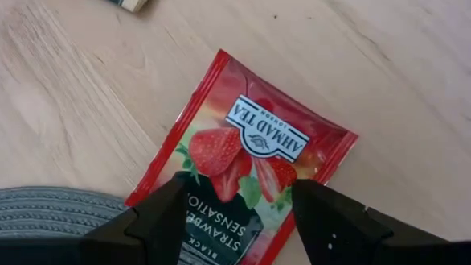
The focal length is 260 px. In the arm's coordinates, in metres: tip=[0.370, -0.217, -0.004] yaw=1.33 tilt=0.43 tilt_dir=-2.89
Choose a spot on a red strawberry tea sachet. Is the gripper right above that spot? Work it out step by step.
Red strawberry tea sachet: pixel (250, 167)
Going straight down, the gripper lands at: (240, 185)
Gap right in the image ≈ 0.005 m
Gap up in the image ≈ 0.008 m
Image right, in the arm's axes = (cos(yaw), sin(yaw)) = (cos(1.33), sin(1.33)) = (0.238, 0.971)
Image up, in the arm's axes = (-sin(yaw), cos(yaw)) = (-0.971, 0.238)
Move = gap right · image right + gap up · image up = 0.005 · (0.238, 0.971) + 0.008 · (-0.971, 0.238) = (-0.007, 0.007) m
New position = tip + move = (0.370, -0.217) + (-0.007, 0.007) = (0.363, -0.210) m
Length of the move = √((-0.007)² + 0.007²) = 0.010 m
Lined up (within 0.02 m)? 0.010 < 0.02, so yes
